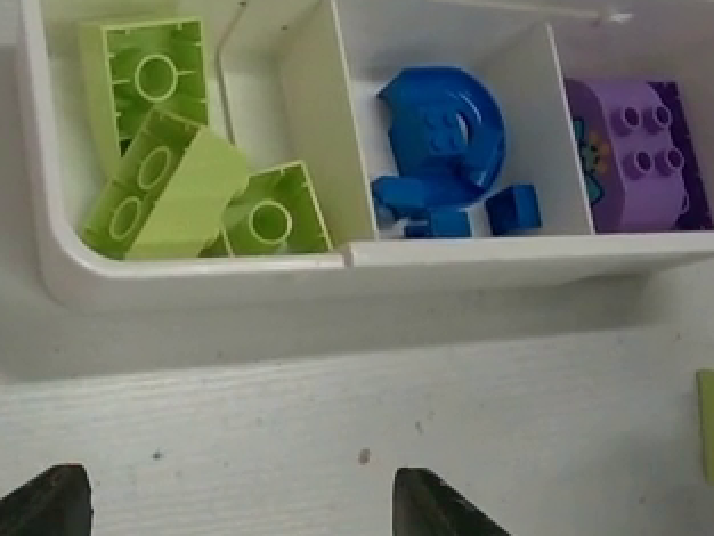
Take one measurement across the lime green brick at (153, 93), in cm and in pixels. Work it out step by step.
Physical size ≈ 3.5 cm
Endpoints: (87, 99), (207, 89)
Apparent size = √((207 - 87)² + (99 - 89)²) = 120 px
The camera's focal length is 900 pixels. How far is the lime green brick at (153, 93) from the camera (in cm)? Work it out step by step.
Distance = focal length · physical size / apparent size = 900 · 3.5 / 120 = 26.2 cm
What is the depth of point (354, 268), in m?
0.232
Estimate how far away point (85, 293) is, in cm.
22.9
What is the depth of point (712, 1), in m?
0.315
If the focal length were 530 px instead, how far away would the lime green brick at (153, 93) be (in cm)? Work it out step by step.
Distance = focal length · physical size / apparent size = 530 · 3.5 / 120 = 15.5 cm
